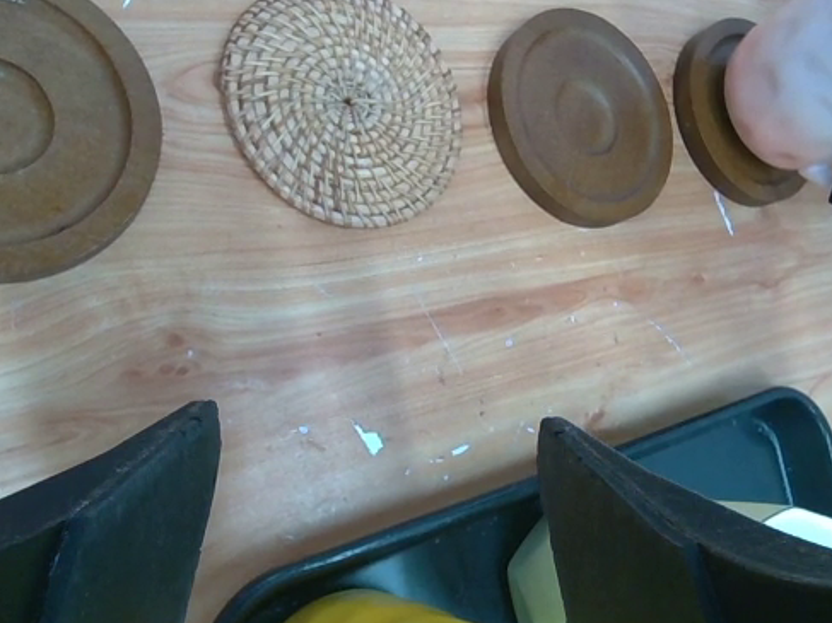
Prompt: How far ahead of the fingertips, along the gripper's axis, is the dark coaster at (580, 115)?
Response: 21.6 centimeters forward.

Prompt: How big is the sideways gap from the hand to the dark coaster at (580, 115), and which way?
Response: I'd say 9.4 centimeters right.

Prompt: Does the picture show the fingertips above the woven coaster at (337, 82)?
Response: No.

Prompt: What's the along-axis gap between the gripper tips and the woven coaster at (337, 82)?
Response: Roughly 17.6 centimeters.

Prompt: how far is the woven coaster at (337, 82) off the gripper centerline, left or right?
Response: 2.1 centimeters left to line up with the woven coaster at (337, 82).

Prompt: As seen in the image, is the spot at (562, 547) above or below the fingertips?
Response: In the image, the spot at (562, 547) is below the fingertips.

